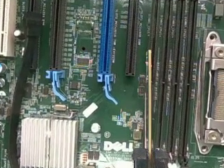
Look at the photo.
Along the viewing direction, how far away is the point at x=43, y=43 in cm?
Seen from the camera, the point at x=43, y=43 lies at a depth of 23.3 cm.
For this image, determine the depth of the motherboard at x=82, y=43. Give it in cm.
The range from the camera to the motherboard at x=82, y=43 is 23.0 cm.
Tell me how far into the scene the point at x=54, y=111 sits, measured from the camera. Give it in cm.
The point at x=54, y=111 sits 23.6 cm from the camera.
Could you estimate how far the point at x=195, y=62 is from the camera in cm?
The z-distance from the camera to the point at x=195, y=62 is 22.3 cm.
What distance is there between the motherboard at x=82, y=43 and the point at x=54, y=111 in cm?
Measured in 3D, the distance from the motherboard at x=82, y=43 to the point at x=54, y=111 is 6.3 cm.
